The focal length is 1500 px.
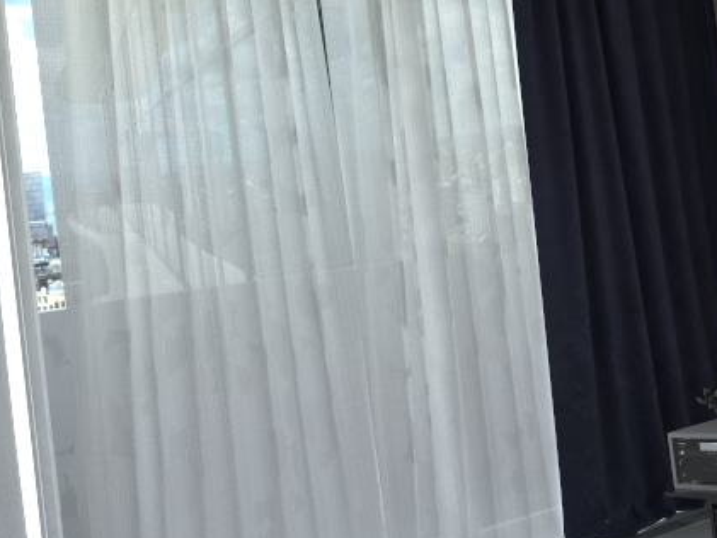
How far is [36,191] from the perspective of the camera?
15.7 ft

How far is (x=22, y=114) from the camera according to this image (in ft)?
15.6

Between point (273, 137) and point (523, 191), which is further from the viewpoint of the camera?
point (523, 191)

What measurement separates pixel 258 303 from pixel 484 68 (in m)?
1.44

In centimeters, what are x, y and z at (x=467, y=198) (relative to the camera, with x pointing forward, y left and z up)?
(568, -41, 27)

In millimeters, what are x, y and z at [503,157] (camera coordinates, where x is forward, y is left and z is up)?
(5754, -557, 429)

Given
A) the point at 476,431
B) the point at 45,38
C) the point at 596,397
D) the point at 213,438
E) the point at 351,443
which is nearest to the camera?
the point at 45,38

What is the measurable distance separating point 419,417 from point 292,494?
600 mm

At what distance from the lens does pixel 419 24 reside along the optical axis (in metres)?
5.49

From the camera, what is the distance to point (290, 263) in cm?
513

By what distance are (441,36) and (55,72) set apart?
1.66 meters

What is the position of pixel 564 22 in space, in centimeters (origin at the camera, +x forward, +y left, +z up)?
(601, -84, 100)

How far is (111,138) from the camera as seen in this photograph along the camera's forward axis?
4637 mm

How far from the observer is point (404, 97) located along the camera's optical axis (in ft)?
18.1

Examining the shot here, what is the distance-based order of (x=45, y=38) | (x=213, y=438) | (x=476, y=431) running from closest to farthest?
(x=45, y=38) < (x=213, y=438) < (x=476, y=431)

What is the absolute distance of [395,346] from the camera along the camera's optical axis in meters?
5.35

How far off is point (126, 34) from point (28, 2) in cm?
34

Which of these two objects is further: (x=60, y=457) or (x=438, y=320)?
(x=438, y=320)

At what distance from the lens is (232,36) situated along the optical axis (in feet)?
16.6

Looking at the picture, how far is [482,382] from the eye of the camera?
5.62 m

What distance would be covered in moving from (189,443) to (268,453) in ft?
0.97

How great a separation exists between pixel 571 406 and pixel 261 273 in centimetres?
151

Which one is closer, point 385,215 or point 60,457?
point 60,457
